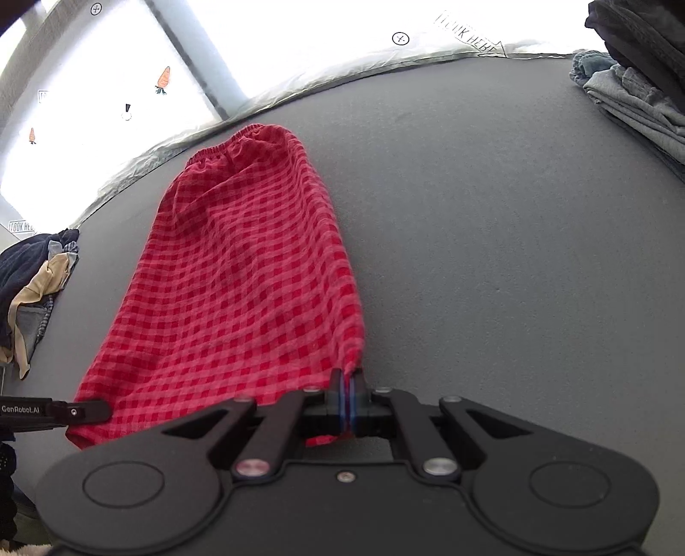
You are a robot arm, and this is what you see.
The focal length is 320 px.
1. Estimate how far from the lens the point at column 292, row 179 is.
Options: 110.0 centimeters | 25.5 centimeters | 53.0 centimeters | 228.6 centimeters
25.5 centimeters
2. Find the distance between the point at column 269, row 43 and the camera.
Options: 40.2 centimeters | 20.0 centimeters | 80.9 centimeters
40.2 centimeters
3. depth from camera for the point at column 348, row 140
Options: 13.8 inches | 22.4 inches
13.8 inches
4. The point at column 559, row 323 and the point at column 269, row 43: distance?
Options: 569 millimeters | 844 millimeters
569 millimeters
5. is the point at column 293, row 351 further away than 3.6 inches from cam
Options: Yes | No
Yes
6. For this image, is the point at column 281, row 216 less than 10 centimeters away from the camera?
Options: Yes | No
No
